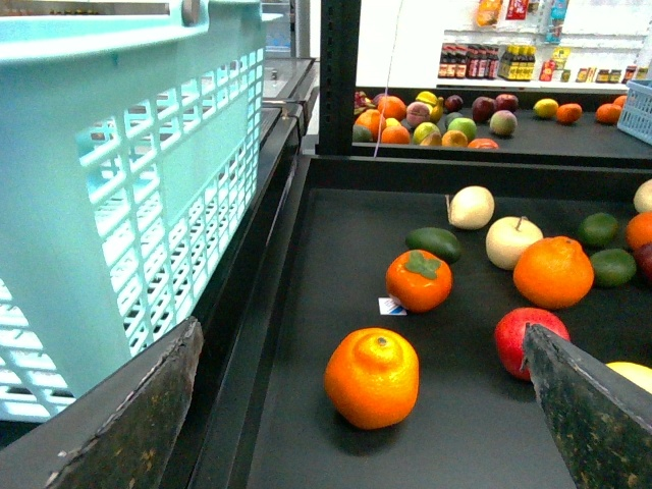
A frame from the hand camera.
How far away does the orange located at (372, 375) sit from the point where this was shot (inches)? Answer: 15.3 in.
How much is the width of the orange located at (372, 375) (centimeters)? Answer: 9.5 cm.
